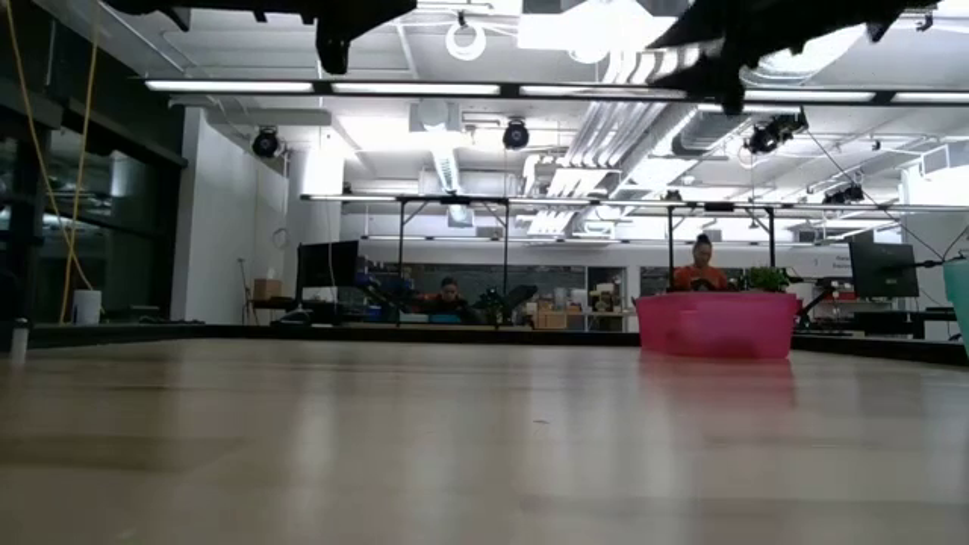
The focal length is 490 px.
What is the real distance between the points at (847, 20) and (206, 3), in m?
0.587
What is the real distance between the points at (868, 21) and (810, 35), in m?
0.053
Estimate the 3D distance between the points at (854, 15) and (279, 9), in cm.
53.2
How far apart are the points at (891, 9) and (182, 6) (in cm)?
63.0
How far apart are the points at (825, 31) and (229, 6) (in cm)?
55.6
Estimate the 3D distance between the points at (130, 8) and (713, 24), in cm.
52.8
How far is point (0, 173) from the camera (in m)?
0.412
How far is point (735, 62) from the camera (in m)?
0.513
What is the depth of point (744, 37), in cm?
50.0
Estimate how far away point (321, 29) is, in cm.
49.5
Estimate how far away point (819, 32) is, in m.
0.476
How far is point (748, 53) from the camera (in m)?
0.493
